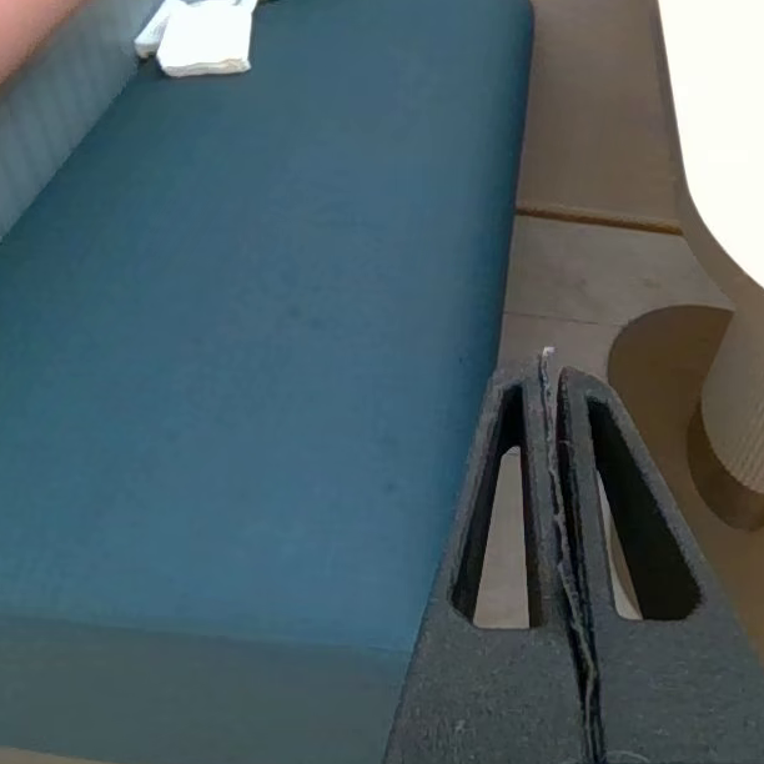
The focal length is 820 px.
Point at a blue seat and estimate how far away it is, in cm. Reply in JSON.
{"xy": [99, 551], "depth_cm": 60.6}
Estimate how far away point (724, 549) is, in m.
1.15
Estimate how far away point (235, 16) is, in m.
1.18
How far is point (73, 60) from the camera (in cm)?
95.7
